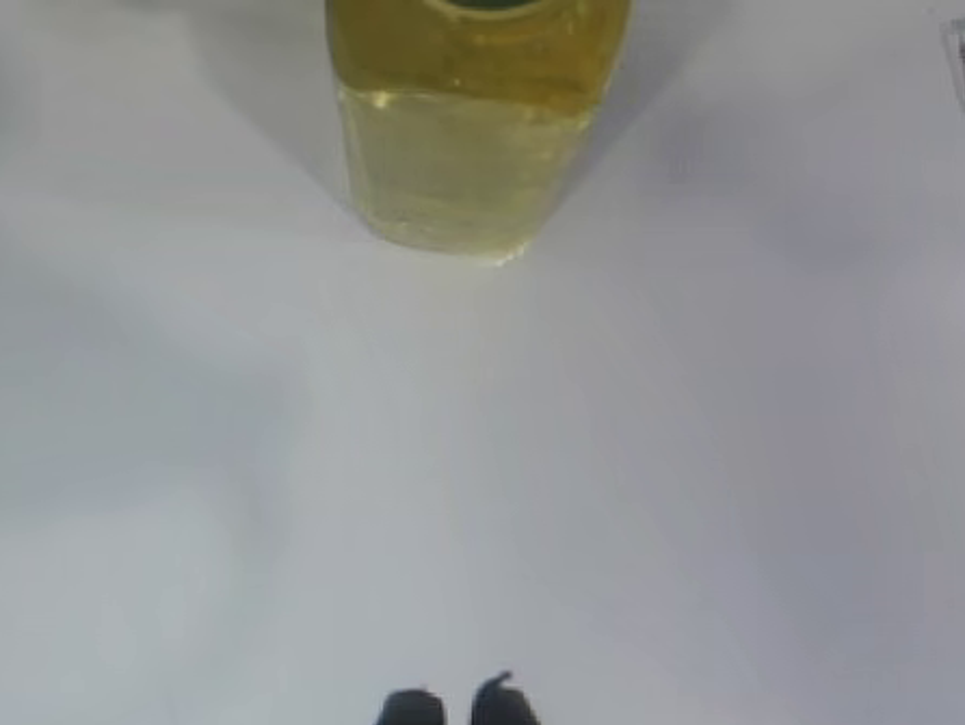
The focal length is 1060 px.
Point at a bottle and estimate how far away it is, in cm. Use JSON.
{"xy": [468, 96], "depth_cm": 20.9}
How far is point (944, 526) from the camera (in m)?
0.336
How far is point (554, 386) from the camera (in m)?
0.333
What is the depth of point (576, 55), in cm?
20.5
